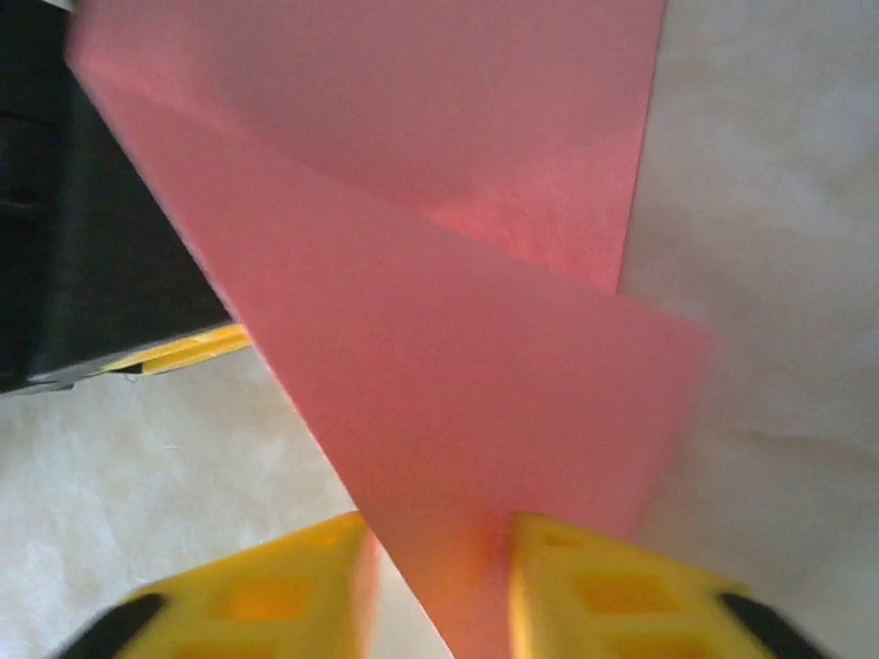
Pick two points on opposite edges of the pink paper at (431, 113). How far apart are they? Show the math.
Real size ≈ 10.4 cm
Edge pixels: (88, 59), (639, 146)
Apparent size = √((639 - 88)² + (146 - 59)²) = 558 px
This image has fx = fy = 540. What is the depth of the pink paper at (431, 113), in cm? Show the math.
Depth = focal length × real size / apparent size = 540 × 10.4 / 558 = 10.1 cm
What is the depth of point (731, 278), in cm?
10.6
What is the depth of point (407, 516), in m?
0.09
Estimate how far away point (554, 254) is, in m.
0.11
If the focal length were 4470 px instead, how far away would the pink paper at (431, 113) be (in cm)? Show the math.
Depth = focal length × real size / apparent size = 4470 × 10.4 / 558 = 83.3 cm
